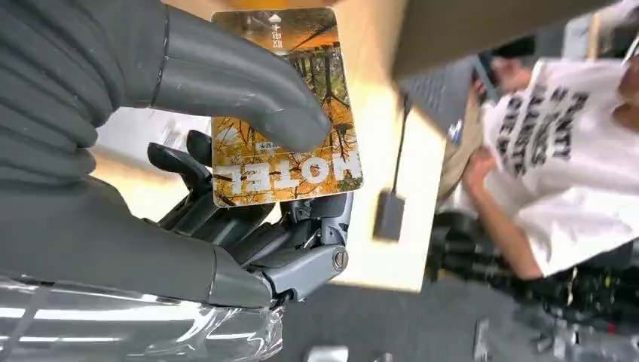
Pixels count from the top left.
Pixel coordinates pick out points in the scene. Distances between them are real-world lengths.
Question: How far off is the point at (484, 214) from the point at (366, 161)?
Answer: Around 0.533 m.

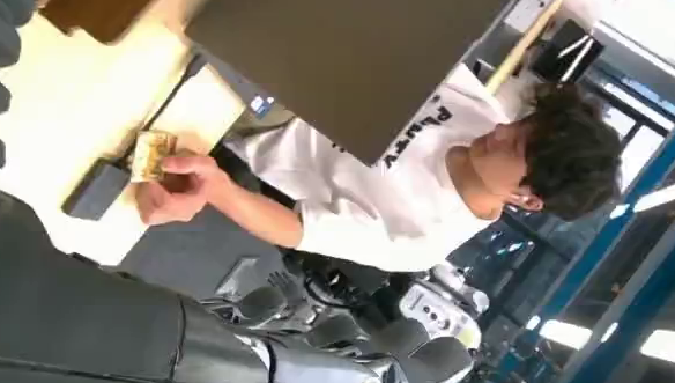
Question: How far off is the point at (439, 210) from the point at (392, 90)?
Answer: Around 0.646 m.

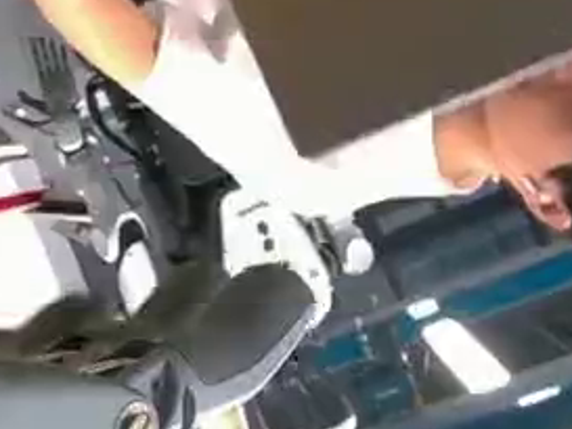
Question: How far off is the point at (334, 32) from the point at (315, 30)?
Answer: Around 0.007 m.

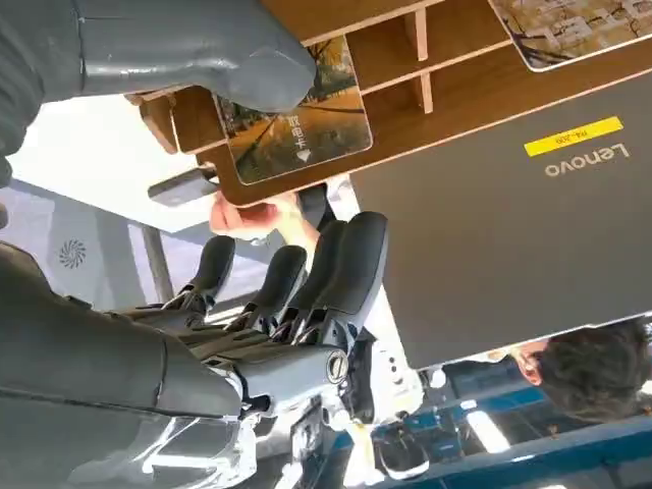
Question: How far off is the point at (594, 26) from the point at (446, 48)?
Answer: Around 0.048 m.

